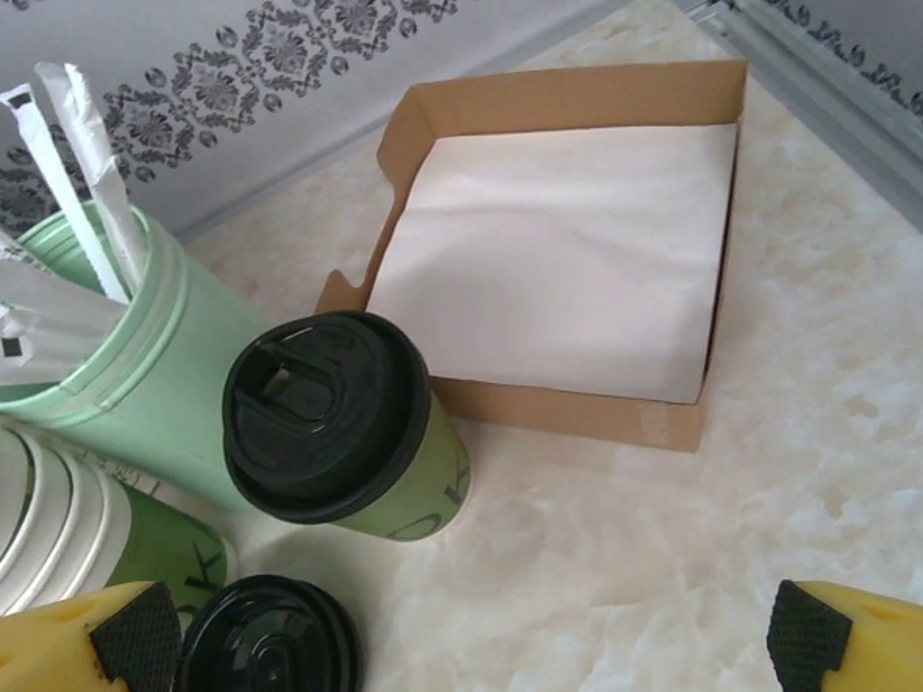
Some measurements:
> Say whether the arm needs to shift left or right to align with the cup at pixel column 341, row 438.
left
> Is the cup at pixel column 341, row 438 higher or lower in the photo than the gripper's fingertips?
higher
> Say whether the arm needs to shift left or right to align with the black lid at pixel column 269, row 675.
left
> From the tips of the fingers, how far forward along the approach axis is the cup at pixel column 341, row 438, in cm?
12.1
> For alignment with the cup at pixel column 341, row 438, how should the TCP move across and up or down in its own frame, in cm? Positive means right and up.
[-4.7, -4.1]
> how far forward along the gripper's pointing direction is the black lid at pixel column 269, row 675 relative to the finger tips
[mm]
134
